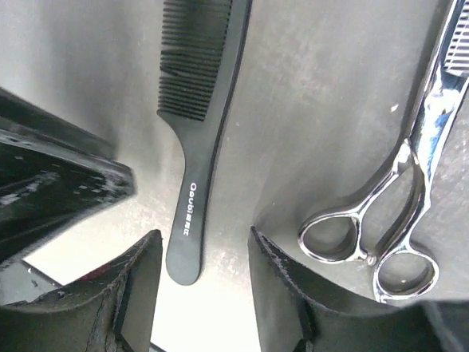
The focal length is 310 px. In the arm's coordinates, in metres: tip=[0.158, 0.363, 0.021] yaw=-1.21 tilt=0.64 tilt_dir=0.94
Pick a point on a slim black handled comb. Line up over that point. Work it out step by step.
Slim black handled comb: at (203, 31)
Where the gripper would land: (214, 227)
Offset right in the image: about -0.004 m
Offset up in the image: about 0.089 m
Image right, in the arm's axes = (cos(yaw), sin(yaw)) = (cos(-1.21), sin(-1.21)) = (0.353, -0.936)
Image up, in the arm's axes = (-sin(yaw), cos(yaw)) = (0.936, 0.353)
Move = offset right * image right + offset up * image up = -0.004 * (0.353, -0.936) + 0.089 * (0.936, 0.353) = (0.082, 0.035) m
Target = tip + move = (0.158, 0.363) + (0.082, 0.035) = (0.240, 0.398) m
Distance to move = sqrt(0.082^2 + 0.035^2) = 0.089 m
Lined up to begin with (within 0.02 m)? 0.089 >= 0.02, so no
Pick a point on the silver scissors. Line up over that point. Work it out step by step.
Silver scissors: at (418, 149)
Where the gripper would land: (214, 227)
Offset right in the image: about 0.079 m
Offset up in the image: about 0.048 m
Image right, in the arm's axes = (cos(yaw), sin(yaw)) = (cos(-1.21), sin(-1.21)) = (0.353, -0.936)
Image up, in the arm's axes = (-sin(yaw), cos(yaw)) = (0.936, 0.353)
Move = offset right * image right + offset up * image up = 0.079 * (0.353, -0.936) + 0.048 * (0.936, 0.353) = (0.073, -0.057) m
Target = tip + move = (0.158, 0.363) + (0.073, -0.057) = (0.231, 0.306) m
Distance to move = sqrt(0.073^2 + (-0.057)^2) = 0.093 m
Lined up to begin with (within 0.02 m)? 0.093 >= 0.02, so no
